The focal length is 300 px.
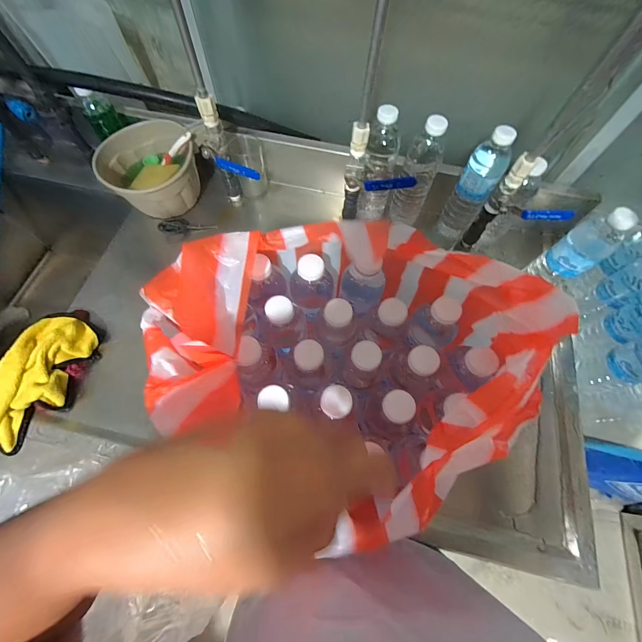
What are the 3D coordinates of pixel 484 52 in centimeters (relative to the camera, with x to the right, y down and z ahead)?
(34.5, -56.6, 64.4)

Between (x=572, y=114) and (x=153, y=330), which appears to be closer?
(x=153, y=330)

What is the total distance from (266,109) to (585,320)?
2.546ft

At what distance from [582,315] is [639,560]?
1195 mm

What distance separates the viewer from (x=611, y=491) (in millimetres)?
1078

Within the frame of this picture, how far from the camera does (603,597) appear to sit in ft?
3.427

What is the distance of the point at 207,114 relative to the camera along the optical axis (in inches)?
19.22

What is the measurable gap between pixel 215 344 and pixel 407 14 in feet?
2.640

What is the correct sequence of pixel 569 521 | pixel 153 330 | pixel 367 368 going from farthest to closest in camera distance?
1. pixel 569 521
2. pixel 367 368
3. pixel 153 330

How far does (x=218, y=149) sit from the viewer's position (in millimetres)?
536

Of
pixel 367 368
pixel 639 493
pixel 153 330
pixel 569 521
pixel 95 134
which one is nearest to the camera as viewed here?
pixel 153 330

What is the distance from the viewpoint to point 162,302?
0.899 ft

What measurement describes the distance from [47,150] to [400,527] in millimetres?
1016

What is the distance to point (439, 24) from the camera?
639 mm

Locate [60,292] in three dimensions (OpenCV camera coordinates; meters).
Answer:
(-0.876, -0.096, 1.029)

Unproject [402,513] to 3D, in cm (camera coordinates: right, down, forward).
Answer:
(6.1, 14.3, 22.4)

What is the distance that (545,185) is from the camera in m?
0.564

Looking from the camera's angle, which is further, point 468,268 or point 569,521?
point 569,521

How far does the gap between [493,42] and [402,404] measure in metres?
0.782

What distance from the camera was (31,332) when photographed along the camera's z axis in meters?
0.493

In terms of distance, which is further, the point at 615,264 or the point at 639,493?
the point at 639,493

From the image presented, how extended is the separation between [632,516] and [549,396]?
1188mm

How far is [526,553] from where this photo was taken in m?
0.411
